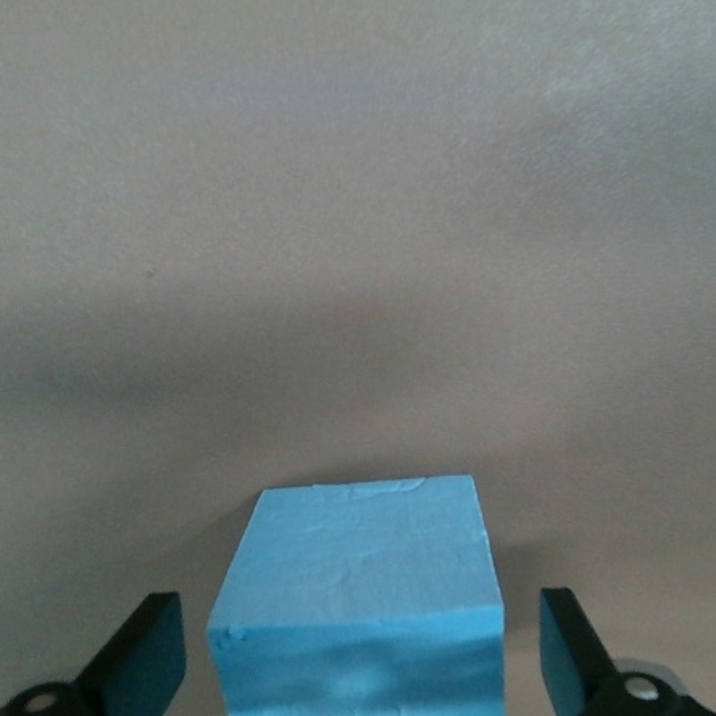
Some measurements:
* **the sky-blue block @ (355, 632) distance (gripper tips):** 44 millimetres
